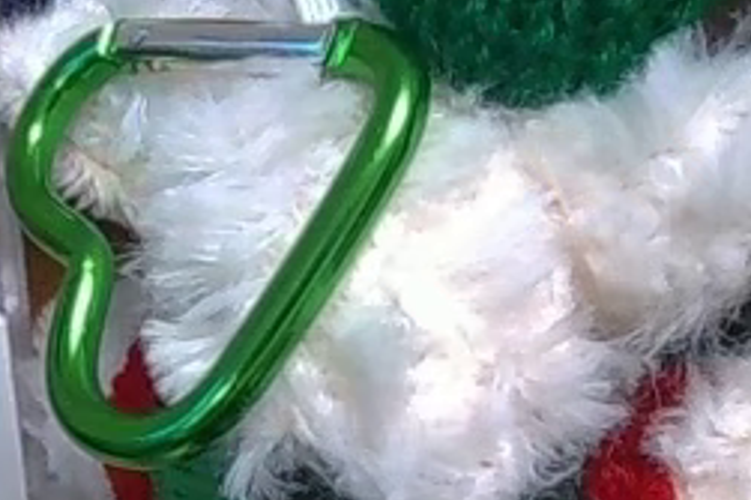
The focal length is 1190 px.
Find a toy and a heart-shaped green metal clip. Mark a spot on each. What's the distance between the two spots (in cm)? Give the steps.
Toy: at (620, 166), depth ~ 9.2 cm
Heart-shaped green metal clip: at (354, 49), depth ~ 9.2 cm
Difference across the image ~ 2.3 cm
Depth difference = 9.2 - 9.2 = 0.0 cm
Total distance = sqrt(difference across the image**2 + depth difference**2) = sqrt(2.3**2 + 0.0**2) = 2.3 cm
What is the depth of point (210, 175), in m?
0.096
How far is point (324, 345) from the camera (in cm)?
8.9
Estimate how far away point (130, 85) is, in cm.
10.3
